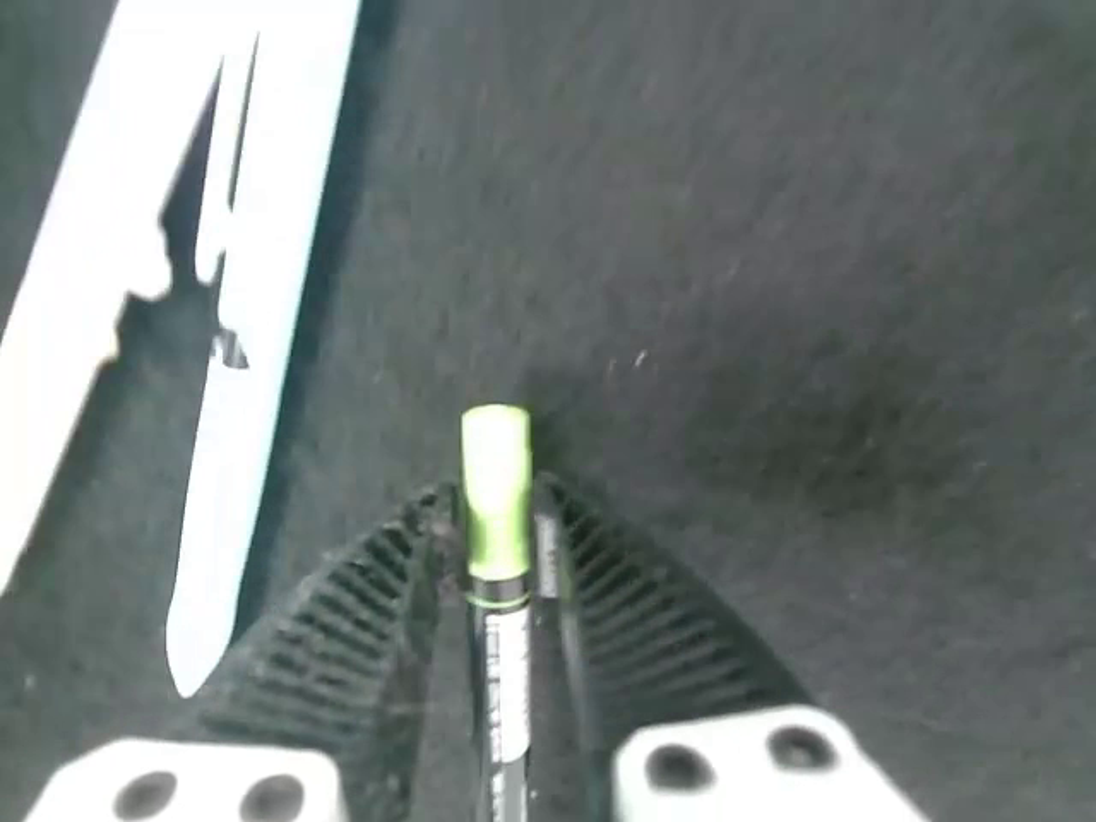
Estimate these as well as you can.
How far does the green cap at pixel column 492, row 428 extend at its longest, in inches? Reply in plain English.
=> The true length of the green cap at pixel column 492, row 428, not its pixel size, is 1.1 inches.
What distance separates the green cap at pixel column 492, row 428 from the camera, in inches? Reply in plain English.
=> Looking through the camera, the green cap at pixel column 492, row 428 is about 4.8 inches away.
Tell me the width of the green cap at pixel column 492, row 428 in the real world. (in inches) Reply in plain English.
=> The width across the green cap at pixel column 492, row 428 works out to 0.4 inches.
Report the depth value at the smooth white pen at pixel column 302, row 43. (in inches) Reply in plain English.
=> The smooth white pen at pixel column 302, row 43 is at a depth of 4.2 inches.
